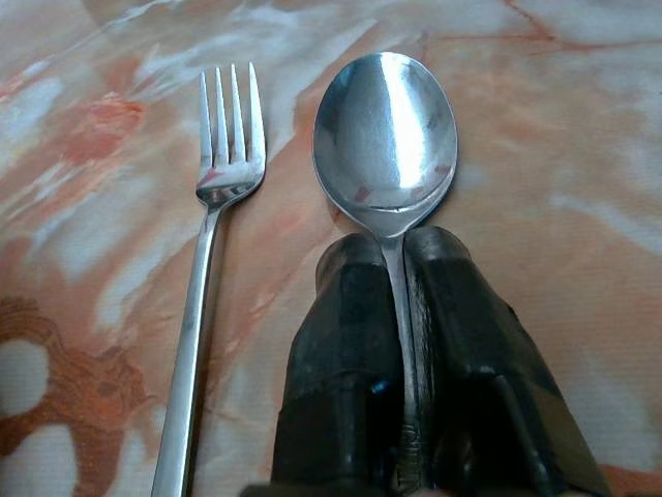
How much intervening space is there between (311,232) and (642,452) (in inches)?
3.45

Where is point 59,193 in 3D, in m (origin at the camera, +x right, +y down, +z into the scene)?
(-0.103, -0.020, 0.155)

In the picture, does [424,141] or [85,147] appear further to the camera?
[85,147]

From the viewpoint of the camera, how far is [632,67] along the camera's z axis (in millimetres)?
134

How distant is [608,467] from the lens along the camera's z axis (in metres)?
0.08

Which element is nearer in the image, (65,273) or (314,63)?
(65,273)

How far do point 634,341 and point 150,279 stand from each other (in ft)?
0.41

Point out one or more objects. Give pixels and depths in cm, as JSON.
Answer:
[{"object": "slim steel fork", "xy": [204, 255], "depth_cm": 12.1}]

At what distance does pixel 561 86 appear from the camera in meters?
0.14

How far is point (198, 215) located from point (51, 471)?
76 millimetres

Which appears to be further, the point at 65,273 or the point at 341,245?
the point at 65,273

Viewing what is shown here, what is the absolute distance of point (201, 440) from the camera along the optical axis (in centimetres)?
9.5

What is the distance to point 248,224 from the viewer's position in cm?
12.8

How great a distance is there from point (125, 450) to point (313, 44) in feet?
0.53

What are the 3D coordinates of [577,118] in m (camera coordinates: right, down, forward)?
(0.074, -0.039, 0.126)

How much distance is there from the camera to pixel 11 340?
12.3 cm

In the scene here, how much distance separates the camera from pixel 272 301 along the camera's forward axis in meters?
0.11

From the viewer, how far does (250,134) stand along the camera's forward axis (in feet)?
0.48
